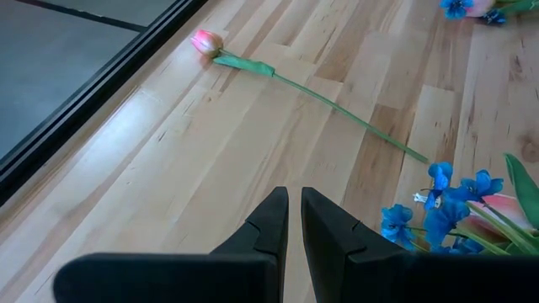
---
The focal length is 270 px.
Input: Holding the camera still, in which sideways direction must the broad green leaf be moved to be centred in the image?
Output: left
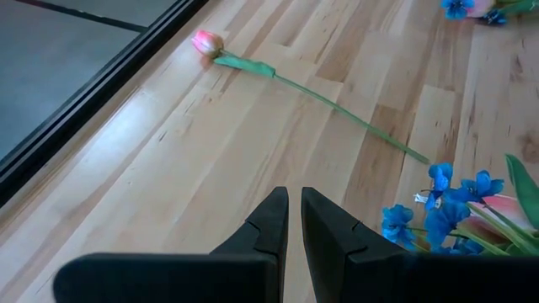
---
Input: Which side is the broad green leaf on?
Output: right
